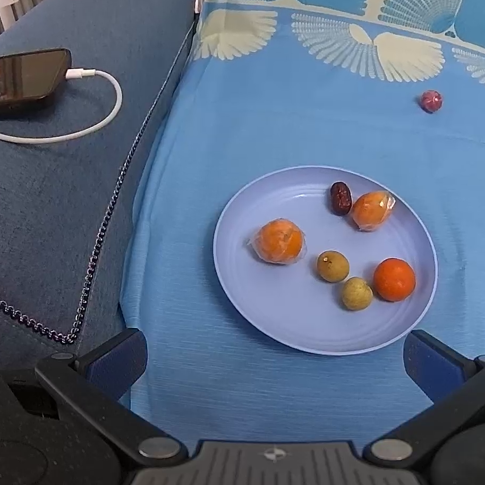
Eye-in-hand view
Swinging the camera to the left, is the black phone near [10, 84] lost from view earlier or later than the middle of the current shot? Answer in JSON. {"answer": "later"}
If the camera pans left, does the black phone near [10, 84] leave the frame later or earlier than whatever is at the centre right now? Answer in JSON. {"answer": "later"}
